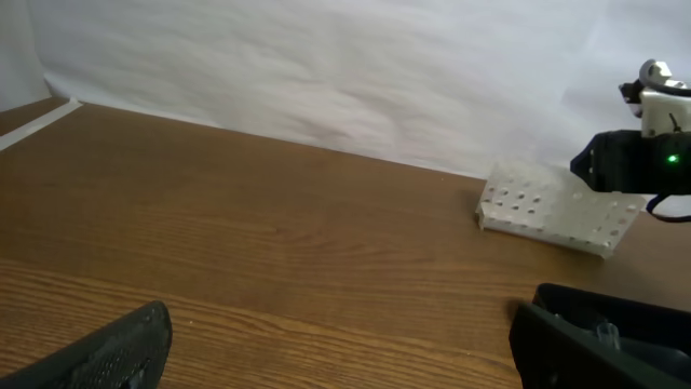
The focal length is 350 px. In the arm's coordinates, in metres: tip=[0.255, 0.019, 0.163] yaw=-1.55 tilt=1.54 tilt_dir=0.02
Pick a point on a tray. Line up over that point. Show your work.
Tray: pixel (648, 308)
Spot straight below the gripper: below the picture
Error right in the picture ≈ 0.313 m
Error up in the picture ≈ 0.194 m
Picture right, in the arm's axes = (cos(yaw), sin(yaw)) = (cos(-1.55), sin(-1.55)) = (0.021, -1.000)
Picture up, in the arm's axes = (-sin(yaw), cos(yaw)) = (1.000, 0.021)
Move = error right × picture right + error up × picture up = 0.313 × (0.021, -1.000) + 0.194 × (1.000, 0.021) = (0.201, -0.309) m
New position = tip + move = (0.255, 0.019) + (0.201, -0.309) = (0.456, -0.290) m
Distance to move = √(0.201² + (-0.309)²) = 0.369 m
Lined up to begin with (within 0.02 m)? 0.369 ≥ 0.02, so no
